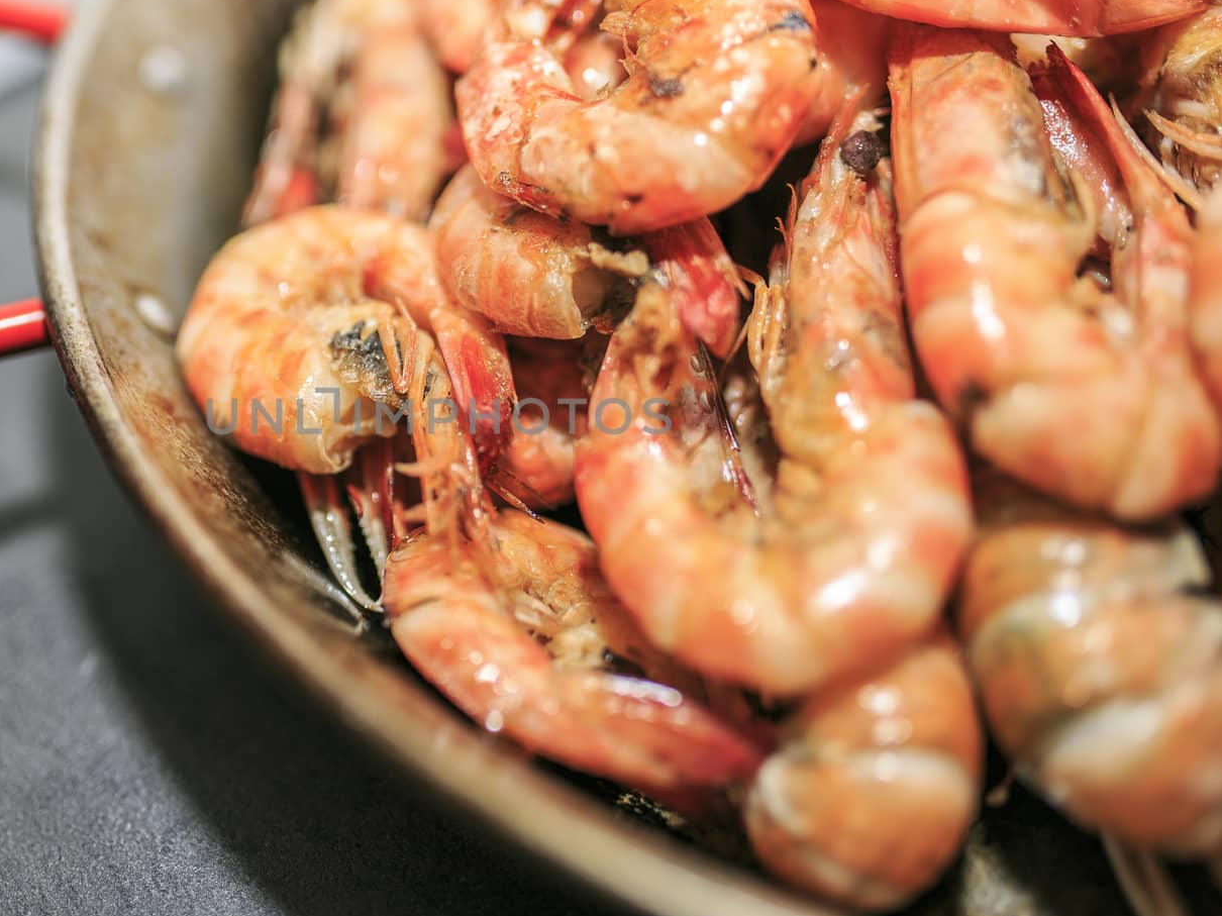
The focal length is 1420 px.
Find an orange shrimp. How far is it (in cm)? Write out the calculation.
Position in the image: (833, 468)
Endpoints: (741, 681), (847, 118)
Size in pixels = √((847 - 741)² + (681 - 118)²) = 573 px
True size ≈ 7.5 cm
Distance from the camera = focal length × true size / size in pixels = 1420 × 7.5 / 573 = 18.6 cm
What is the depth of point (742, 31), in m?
0.19
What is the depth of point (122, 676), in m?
0.26
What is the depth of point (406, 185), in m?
0.27
